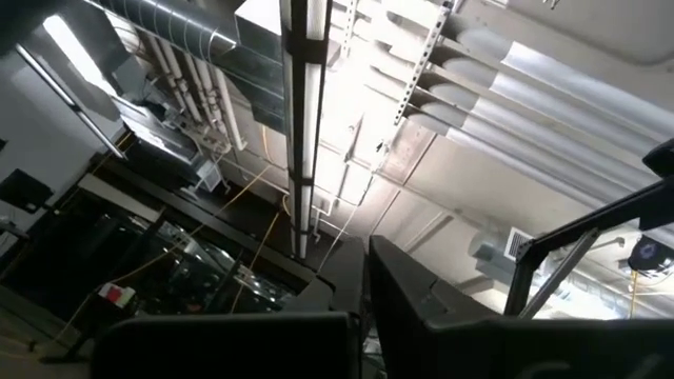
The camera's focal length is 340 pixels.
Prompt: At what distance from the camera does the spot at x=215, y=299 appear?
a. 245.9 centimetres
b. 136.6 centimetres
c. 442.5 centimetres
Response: c.

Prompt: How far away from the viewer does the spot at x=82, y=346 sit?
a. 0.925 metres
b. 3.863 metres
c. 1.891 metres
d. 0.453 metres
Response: b.

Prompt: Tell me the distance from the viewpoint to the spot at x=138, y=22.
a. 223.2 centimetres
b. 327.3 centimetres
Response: a.

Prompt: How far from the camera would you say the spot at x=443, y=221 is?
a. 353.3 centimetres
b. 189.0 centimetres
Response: a.

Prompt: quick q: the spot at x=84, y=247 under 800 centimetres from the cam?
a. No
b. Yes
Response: b.

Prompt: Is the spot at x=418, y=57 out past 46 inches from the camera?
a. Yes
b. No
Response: a.

